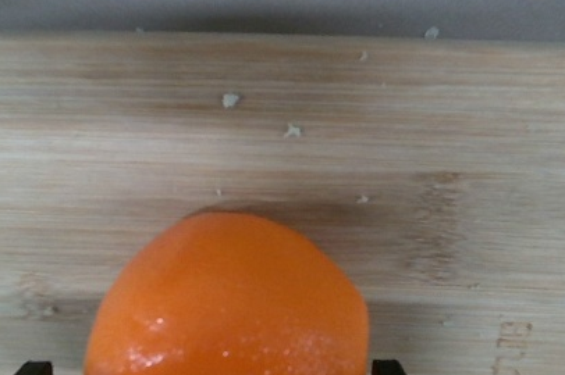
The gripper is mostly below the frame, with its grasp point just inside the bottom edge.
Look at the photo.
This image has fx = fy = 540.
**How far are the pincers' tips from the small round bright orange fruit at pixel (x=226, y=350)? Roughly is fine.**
~0.05 meters.

